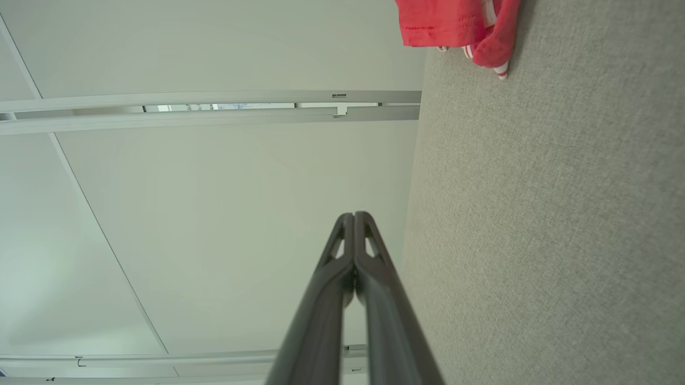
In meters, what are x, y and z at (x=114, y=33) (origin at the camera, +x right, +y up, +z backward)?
(-0.518, 0.363, -0.638)

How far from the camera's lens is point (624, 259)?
0.13m

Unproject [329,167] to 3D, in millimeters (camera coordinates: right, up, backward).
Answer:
(-39, 72, -828)

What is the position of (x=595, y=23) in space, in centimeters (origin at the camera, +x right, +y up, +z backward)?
(12.7, 8.5, -13.9)

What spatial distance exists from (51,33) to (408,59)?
83.5cm

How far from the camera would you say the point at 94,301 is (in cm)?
97.7

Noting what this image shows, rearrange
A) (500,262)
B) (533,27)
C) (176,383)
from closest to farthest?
(533,27) < (500,262) < (176,383)

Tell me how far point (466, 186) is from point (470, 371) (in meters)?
0.19

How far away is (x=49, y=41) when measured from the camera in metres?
0.64

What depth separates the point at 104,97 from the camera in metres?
0.69

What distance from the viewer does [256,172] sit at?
81.5 centimetres

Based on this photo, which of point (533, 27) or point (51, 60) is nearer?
point (533, 27)

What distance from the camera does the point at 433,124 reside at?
0.36m

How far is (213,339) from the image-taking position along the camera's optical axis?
1.13 metres

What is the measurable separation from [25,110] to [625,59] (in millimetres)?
1085

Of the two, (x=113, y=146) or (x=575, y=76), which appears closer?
(x=575, y=76)

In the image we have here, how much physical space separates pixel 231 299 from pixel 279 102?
725 millimetres

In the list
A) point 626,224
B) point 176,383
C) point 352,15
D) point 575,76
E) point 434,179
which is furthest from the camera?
point 176,383

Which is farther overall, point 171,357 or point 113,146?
point 171,357

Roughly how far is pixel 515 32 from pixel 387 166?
64.0 centimetres

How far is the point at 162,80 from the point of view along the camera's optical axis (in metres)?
0.69

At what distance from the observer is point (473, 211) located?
0.26 m

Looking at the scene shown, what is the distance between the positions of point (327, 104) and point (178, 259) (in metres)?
0.69
